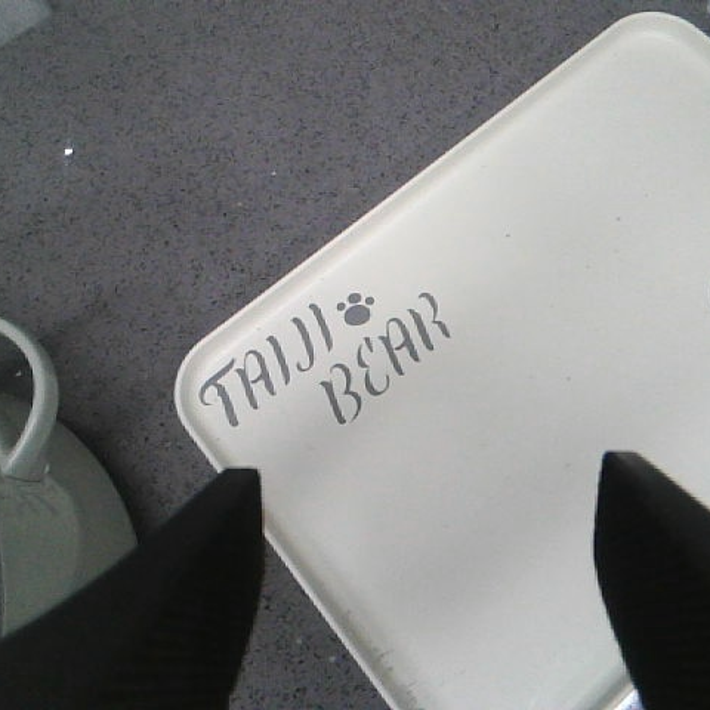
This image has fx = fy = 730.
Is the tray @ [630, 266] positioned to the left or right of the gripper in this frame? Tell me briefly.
Going by the photo, right.

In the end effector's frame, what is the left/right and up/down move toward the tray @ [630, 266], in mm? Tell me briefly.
Move 118 mm right and 48 mm down.

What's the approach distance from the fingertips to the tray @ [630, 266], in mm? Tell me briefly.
Roughly 286 mm ahead of the tips.

